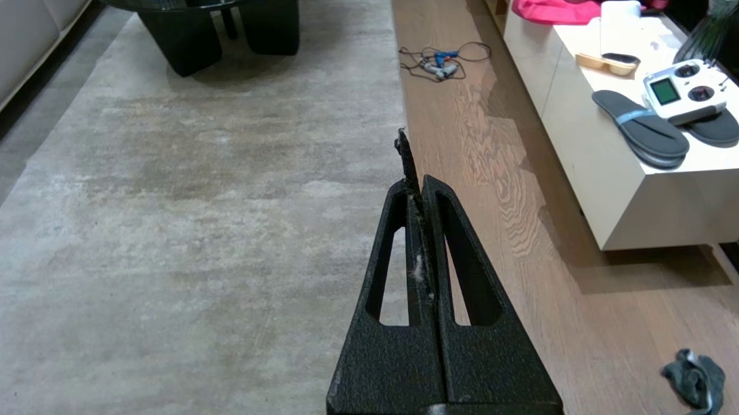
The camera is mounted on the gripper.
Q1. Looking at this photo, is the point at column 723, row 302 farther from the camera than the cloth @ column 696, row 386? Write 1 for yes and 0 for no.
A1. 1

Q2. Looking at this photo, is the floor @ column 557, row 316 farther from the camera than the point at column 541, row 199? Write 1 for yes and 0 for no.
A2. 0

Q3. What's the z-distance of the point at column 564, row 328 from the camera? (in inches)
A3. Relative to the camera, the point at column 564, row 328 sits at a depth of 44.1 inches.

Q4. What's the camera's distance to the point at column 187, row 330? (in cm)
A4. The point at column 187, row 330 sits 117.4 centimeters from the camera.

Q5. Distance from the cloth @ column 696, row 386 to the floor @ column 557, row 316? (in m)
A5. The actual distance between the floor @ column 557, row 316 and the cloth @ column 696, row 386 is close to 0.331 meters.

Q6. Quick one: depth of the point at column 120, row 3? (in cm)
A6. The depth of the point at column 120, row 3 is 158.0 centimeters.

